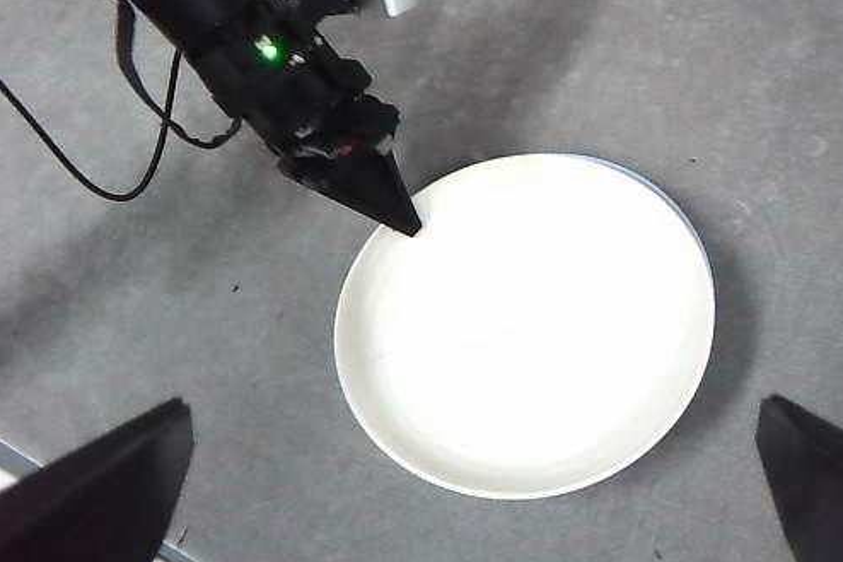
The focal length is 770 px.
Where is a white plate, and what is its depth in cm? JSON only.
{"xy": [523, 345], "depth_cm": 45.2}
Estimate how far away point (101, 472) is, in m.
0.097
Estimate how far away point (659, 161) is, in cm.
49.2
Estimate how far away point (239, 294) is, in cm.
51.7
